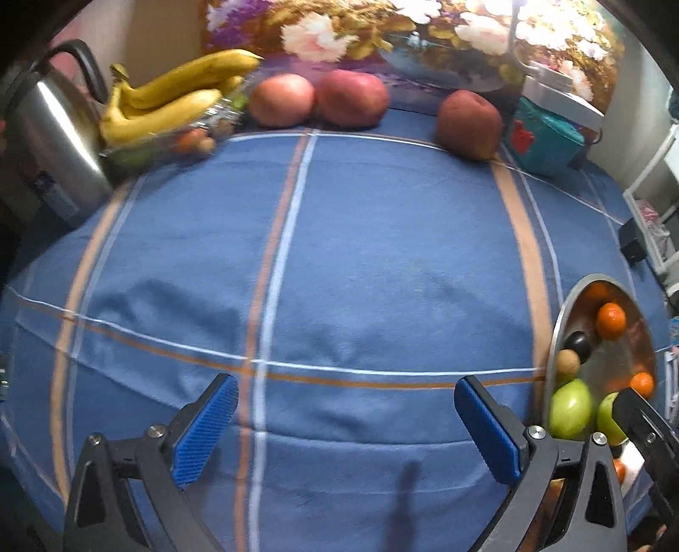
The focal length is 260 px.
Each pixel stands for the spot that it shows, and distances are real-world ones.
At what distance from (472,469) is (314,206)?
0.224 meters

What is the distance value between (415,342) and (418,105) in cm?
29.8

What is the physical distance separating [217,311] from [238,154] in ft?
0.554

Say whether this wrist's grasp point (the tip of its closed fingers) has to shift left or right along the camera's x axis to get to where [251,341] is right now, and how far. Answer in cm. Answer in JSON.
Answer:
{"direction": "left", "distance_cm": 5.8}

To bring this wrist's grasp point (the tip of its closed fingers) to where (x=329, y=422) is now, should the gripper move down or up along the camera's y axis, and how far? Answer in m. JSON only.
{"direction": "down", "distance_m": 0.038}

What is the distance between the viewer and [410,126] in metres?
0.248

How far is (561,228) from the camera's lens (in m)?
0.203

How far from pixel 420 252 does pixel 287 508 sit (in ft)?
0.644

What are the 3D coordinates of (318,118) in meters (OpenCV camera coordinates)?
(-0.028, -0.205, 0.245)

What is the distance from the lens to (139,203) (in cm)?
20.2

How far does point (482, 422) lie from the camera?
80 millimetres

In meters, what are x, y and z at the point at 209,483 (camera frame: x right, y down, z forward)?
(-0.086, 0.119, 0.120)

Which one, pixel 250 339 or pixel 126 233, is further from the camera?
pixel 126 233

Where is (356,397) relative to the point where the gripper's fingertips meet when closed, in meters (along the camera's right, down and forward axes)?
(0.008, 0.024, 0.016)

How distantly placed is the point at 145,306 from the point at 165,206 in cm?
10.4

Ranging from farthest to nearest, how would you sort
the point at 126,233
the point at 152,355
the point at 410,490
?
the point at 126,233 → the point at 152,355 → the point at 410,490

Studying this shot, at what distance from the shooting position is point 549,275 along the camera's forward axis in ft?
0.587

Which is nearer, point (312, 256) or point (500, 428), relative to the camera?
point (500, 428)

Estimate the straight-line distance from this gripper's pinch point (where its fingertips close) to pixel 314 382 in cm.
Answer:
2.9

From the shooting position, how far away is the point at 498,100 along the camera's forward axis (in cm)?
22.4

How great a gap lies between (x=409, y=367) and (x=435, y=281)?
6.3cm

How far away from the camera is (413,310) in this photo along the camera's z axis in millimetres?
167

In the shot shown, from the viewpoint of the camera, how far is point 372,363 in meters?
0.154

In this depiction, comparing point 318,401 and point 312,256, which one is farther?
point 312,256

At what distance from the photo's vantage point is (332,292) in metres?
0.170

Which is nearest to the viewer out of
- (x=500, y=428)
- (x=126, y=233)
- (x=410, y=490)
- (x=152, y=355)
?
(x=500, y=428)

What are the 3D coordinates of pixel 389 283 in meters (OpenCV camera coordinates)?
(0.031, -0.011, 0.174)
